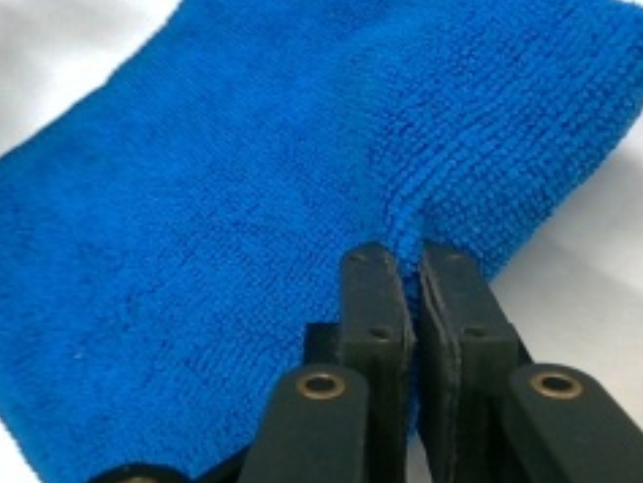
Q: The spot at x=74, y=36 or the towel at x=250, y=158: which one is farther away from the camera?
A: The spot at x=74, y=36 sits farther back.
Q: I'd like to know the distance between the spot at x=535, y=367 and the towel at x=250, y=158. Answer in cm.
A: About 10.2cm apart.
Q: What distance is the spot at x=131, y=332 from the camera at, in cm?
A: I'd estimate 13.1cm.
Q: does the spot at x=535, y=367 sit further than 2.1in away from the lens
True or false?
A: true
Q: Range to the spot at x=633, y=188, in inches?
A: Depth: 5.1in.
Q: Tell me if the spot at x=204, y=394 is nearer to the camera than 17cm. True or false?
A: true
